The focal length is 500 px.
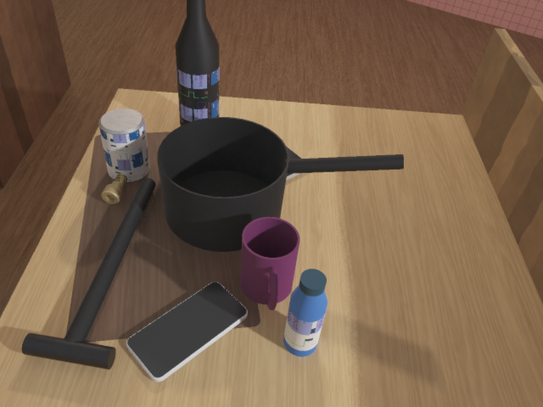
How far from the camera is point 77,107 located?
225.5 centimetres

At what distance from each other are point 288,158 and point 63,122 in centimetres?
171.5

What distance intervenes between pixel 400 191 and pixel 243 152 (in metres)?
0.288

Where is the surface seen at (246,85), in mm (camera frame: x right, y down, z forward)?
(-126, -592, 2497)

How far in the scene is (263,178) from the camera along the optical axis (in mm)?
879

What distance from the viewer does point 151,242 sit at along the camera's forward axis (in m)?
0.768

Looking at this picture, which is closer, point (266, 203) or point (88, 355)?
point (88, 355)

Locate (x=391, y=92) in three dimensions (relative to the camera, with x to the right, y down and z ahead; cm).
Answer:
(60.0, -55.5, 253.5)

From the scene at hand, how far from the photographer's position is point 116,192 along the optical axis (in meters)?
0.807

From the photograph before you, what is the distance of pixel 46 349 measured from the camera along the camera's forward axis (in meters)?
0.599

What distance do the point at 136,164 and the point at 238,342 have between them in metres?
0.363

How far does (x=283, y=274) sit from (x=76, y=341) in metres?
0.275

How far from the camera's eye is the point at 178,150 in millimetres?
821

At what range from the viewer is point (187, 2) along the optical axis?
0.796m

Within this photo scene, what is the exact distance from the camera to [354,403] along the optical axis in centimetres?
60.8

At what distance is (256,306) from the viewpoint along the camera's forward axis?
69.8cm

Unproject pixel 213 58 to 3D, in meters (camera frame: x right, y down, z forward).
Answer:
(-0.099, -0.248, 0.847)

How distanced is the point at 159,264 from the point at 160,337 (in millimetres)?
131

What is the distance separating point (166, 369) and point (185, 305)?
3.75 inches
